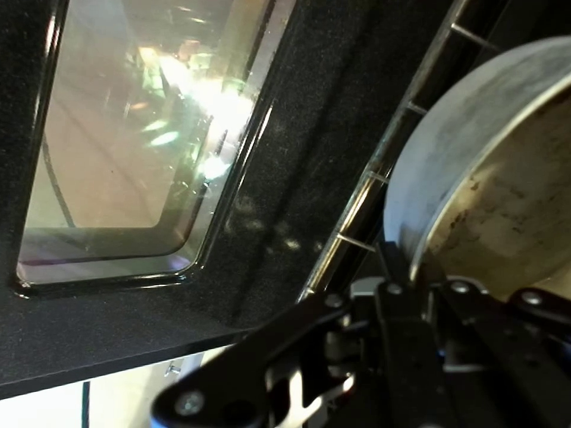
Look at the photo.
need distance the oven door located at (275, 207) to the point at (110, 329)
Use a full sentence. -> Taking depth into account, the oven door located at (275, 207) and the point at (110, 329) are 16.7 cm apart.
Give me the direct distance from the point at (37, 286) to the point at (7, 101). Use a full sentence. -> In the real scene, the point at (37, 286) and the point at (7, 101) are separated by 13.5 cm, point to point.
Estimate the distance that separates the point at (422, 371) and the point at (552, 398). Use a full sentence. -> Measured point to point, the point at (422, 371) and the point at (552, 398) are 2.3 cm apart.
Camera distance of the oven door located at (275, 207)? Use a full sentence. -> From where the picture was taken, the oven door located at (275, 207) is about 39.7 cm away.
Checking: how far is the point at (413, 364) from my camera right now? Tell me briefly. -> The depth of the point at (413, 364) is 8.6 cm.
